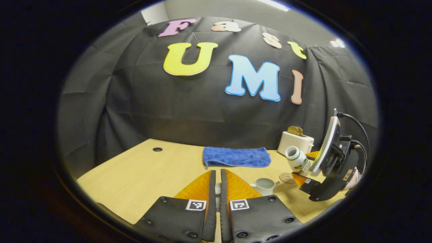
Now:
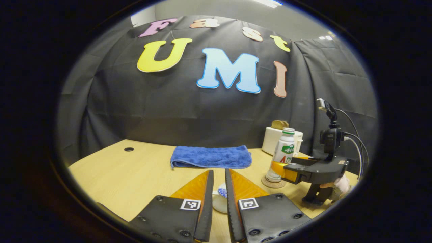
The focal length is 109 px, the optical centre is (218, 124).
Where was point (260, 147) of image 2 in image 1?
[276, 149]
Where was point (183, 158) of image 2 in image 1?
[215, 158]
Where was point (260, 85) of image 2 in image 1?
[280, 93]
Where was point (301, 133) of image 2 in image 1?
[312, 139]
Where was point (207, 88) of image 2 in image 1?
[234, 95]
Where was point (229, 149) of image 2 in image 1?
[251, 150]
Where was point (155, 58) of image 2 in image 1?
[182, 62]
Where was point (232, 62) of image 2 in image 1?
[256, 70]
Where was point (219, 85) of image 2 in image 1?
[245, 93]
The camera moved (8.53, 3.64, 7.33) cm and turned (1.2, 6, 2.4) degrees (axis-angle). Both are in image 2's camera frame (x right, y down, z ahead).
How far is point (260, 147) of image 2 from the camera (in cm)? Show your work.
In image 1: (276, 149)
Lens distortion: too large to triangulate
Estimated depth ≈ 72.5 cm
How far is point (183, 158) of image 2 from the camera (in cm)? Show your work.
In image 1: (215, 158)
Lens distortion: too large to triangulate
Estimated depth ≈ 41.1 cm
